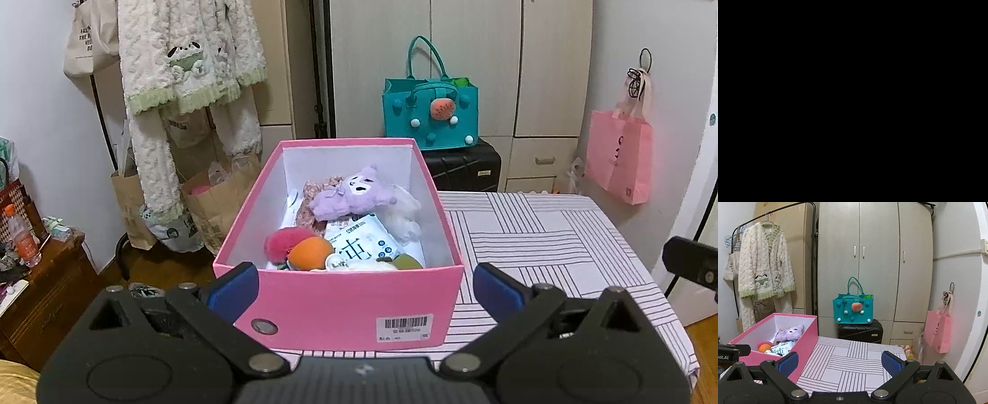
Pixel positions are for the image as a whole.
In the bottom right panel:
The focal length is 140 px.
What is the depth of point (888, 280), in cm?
111.3
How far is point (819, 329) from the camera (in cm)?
133.5
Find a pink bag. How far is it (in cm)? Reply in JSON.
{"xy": [939, 331], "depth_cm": 82.6}
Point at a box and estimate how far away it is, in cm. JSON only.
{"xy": [804, 340], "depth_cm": 40.7}
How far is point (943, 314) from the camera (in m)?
0.812
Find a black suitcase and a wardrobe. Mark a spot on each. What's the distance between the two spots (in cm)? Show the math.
Black suitcase: at (860, 332), depth ~ 105.6 cm
Wardrobe: at (875, 257), depth ~ 105.8 cm
Gap in the image plane ~ 62.8 cm
Depth gap = 105.8 - 105.6 = 0.2 cm
Total distance = sqrt(gap in the image plane**2 + depth gap**2) = sqrt(62.8**2 + 0.2**2) = 62.8 cm
